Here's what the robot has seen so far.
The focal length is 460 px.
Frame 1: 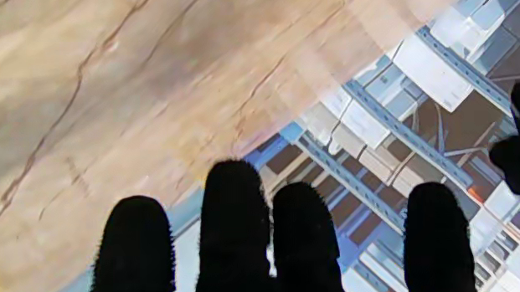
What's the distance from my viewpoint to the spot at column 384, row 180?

~0.516 m.

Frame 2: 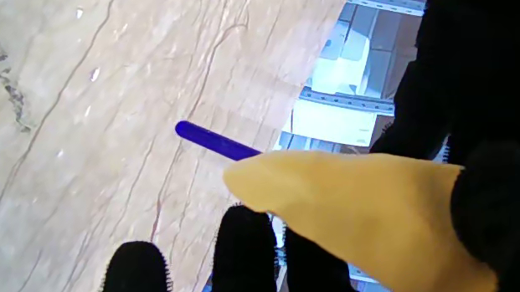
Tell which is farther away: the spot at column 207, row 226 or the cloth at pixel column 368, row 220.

The spot at column 207, row 226.

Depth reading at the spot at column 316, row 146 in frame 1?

~0.533 m.

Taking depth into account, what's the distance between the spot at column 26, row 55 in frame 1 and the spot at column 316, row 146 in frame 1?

~0.385 m.

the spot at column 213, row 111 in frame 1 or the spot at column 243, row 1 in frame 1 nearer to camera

The spot at column 243, row 1 in frame 1.

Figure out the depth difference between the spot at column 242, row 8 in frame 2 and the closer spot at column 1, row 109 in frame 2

~0.194 m.

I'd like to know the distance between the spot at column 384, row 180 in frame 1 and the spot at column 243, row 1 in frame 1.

~0.327 m.

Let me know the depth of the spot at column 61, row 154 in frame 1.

~0.251 m.

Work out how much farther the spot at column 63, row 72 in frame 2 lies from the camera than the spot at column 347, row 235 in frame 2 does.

~0.143 m.

